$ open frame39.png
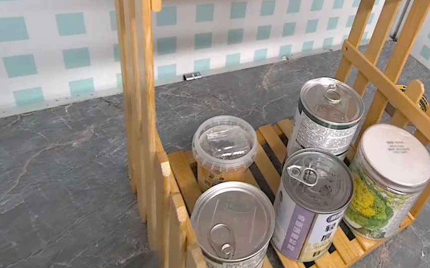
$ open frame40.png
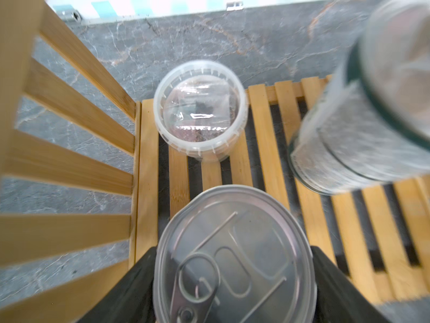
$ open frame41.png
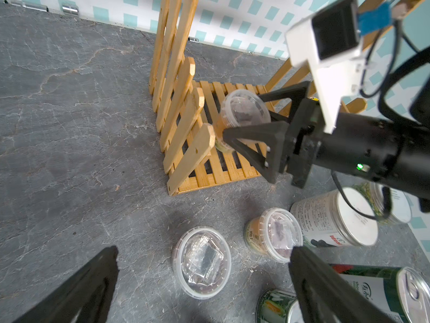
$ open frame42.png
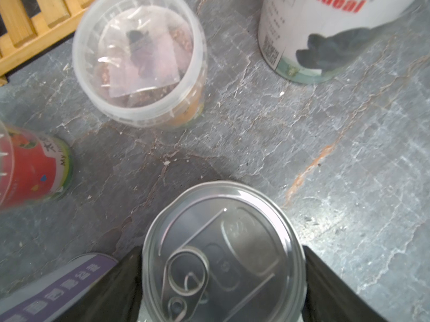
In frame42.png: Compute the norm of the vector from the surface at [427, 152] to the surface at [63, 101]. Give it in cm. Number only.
30.3
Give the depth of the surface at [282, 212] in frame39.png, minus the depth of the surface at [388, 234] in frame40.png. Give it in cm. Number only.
19.1
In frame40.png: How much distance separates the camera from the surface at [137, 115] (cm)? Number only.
20.9
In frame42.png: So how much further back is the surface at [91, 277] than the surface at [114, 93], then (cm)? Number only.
2.9
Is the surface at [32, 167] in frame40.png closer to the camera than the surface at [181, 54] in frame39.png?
yep
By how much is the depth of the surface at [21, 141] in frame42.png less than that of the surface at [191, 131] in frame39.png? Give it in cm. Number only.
40.0
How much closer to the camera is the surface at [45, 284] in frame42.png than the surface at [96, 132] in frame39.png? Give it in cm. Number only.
39.8
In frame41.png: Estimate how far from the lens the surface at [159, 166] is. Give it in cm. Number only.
29.1
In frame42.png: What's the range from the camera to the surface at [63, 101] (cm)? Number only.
16.1
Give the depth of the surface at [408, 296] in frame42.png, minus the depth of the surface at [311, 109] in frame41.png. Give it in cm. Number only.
-5.6
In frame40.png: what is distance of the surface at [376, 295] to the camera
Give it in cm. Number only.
14.1
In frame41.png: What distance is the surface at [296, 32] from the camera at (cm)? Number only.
14.0
